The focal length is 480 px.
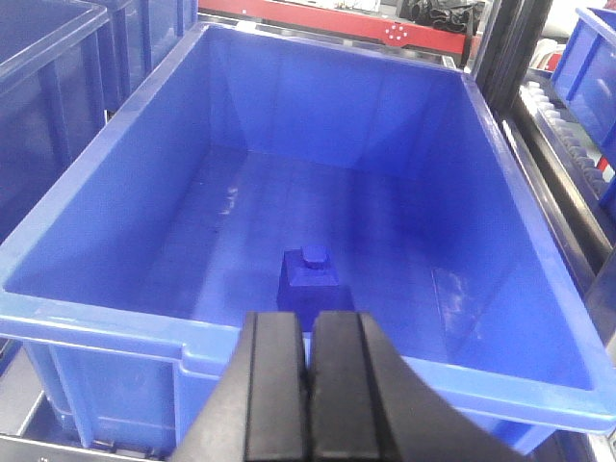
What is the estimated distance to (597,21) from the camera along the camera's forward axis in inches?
36.68

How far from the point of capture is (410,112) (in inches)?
24.93

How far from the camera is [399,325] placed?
479 mm

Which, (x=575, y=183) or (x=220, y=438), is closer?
(x=220, y=438)

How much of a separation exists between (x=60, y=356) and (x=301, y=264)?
0.694ft

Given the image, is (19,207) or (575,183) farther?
(575,183)

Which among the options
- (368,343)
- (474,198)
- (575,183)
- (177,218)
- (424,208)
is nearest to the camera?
(368,343)

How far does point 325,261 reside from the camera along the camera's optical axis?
16.68 inches

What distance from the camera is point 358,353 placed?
3.71 inches

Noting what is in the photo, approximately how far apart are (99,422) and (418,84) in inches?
20.02

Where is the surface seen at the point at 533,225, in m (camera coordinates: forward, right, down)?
(0.372, 0.175, 0.008)

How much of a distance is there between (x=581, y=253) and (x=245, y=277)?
0.399m

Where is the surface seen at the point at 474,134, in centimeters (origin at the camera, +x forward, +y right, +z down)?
(51.4, 17.8, -8.7)

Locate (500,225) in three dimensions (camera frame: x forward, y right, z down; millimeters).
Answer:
(415, 166, 9)

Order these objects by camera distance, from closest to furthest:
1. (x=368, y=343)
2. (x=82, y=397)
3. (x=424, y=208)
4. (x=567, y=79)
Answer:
(x=368, y=343)
(x=82, y=397)
(x=424, y=208)
(x=567, y=79)

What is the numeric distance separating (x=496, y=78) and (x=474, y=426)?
893 mm

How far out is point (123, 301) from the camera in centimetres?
42.6

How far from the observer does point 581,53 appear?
1.001 metres

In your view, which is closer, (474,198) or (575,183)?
(474,198)

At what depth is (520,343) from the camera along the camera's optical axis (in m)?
0.352

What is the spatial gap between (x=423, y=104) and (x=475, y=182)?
0.592 feet

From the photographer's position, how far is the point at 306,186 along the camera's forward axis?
2.105ft

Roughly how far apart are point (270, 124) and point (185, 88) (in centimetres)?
15.4
